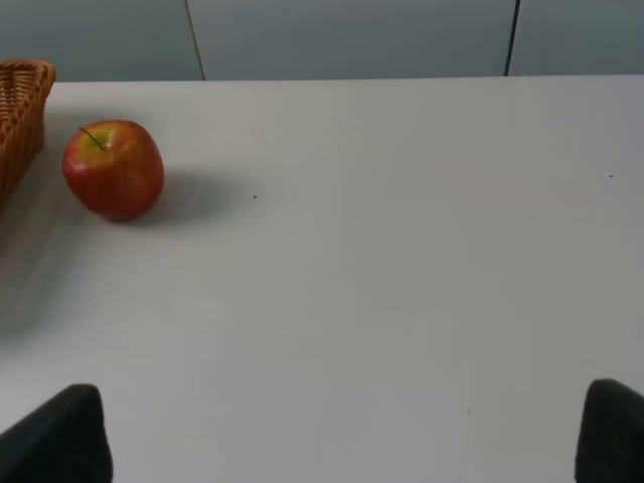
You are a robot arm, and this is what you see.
Question: Looking at this photo, what's the depth of the basket at (21, 111)? A rough figure will do. Tell me briefly.
Answer: Estimated at 55 centimeters.

Question: Estimate how far from the lens the point at (578, 222) is. A rough figure will do. Tell me briefly.
Answer: Roughly 50 centimeters from the viewpoint.

Question: depth from camera for the point at (199, 24)
A rough figure will do. Answer in a sentence.
Answer: That's 78 centimeters.

Question: what depth is the red apple at (113, 170) at
A rough figure will do. Tell me briefly.
Answer: Around 49 centimeters.

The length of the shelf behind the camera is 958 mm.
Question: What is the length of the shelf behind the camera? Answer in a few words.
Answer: 958 mm

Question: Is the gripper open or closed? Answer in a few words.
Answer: It is open.

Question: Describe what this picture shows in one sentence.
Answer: A red apple sits on a white surface beside a brown woven basket that is partly out of view, with two dark gripper fingers at the lower corners.

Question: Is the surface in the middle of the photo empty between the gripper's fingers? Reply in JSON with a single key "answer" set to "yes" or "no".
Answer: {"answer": "yes"}

